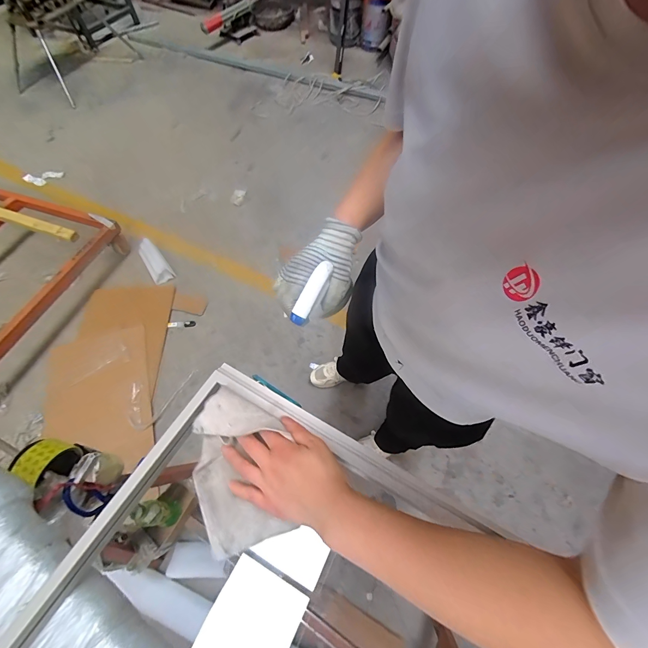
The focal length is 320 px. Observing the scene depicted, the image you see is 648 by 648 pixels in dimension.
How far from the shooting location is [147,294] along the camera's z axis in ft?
5.01

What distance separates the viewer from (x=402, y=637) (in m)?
0.95

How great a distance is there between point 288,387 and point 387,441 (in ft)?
1.51

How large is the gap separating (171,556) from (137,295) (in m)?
1.09

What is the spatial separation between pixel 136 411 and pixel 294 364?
0.66m

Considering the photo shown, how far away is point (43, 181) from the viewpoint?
196.8cm

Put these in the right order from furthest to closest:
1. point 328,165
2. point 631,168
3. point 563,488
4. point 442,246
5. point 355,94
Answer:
point 355,94
point 328,165
point 563,488
point 442,246
point 631,168

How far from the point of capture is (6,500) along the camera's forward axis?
1.271 ft

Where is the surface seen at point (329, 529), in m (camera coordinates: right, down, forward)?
(0.005, 0.187, 0.287)

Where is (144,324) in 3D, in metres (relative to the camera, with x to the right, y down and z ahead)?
(-0.817, 0.001, 1.442)

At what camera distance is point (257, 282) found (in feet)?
5.36

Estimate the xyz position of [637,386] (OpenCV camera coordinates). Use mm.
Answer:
(158, 31, 159)

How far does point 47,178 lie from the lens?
77.11 inches

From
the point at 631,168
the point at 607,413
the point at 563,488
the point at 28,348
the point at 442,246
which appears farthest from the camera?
the point at 28,348

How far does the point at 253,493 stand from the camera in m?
0.35

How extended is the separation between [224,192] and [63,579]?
1.92 metres

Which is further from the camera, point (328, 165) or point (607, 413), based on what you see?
point (328, 165)

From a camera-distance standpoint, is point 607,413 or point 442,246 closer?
point 607,413

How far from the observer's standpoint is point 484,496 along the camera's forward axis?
113.5 centimetres

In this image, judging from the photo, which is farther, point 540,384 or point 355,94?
point 355,94

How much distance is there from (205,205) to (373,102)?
1.49 meters

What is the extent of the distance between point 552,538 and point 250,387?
4.257 ft

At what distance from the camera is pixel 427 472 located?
1177 millimetres
